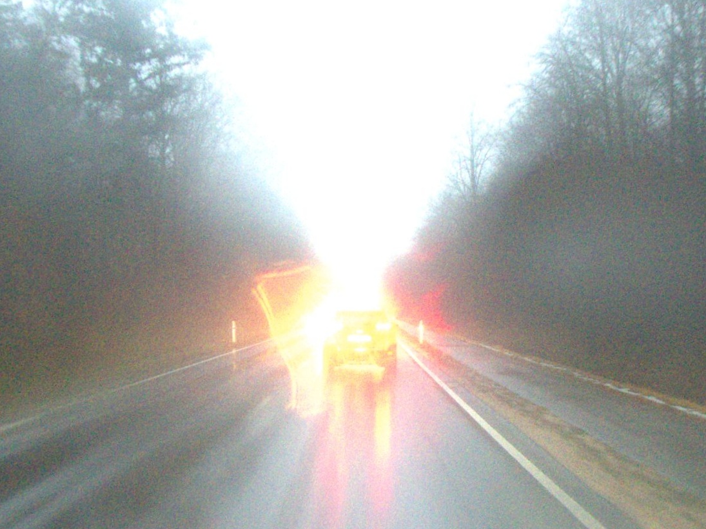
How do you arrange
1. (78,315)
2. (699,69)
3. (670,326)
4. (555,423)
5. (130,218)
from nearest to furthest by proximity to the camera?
(555,423) < (699,69) < (670,326) < (78,315) < (130,218)

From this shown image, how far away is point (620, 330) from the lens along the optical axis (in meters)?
36.9

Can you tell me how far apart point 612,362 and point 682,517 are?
3027cm

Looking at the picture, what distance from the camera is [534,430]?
13.7 meters

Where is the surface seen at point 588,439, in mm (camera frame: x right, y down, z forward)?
(3074, 2169, 13429)

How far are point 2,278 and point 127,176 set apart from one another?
33446 millimetres

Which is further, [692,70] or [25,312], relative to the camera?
[25,312]

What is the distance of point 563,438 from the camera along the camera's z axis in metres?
13.1

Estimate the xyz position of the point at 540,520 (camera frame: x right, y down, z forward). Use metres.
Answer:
(1.38, 1.80, 7.58)

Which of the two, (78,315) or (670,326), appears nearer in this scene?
(670,326)

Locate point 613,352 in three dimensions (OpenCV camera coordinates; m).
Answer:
(9.29, 2.98, 36.83)

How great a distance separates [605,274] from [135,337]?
20325 millimetres

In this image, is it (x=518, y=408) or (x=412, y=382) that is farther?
(x=412, y=382)

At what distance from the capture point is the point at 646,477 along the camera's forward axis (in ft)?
33.0

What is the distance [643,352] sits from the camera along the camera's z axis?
34.2m

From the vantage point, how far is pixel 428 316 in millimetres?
49267

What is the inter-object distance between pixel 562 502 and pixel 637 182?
26872mm

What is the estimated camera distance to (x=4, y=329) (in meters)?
36.6

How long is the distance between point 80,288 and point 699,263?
21.6m

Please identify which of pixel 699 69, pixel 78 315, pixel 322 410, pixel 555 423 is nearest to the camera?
pixel 555 423

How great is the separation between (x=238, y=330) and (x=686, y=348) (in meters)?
25.0

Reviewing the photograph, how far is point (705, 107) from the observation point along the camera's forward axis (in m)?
26.0

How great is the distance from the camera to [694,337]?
29.2 m
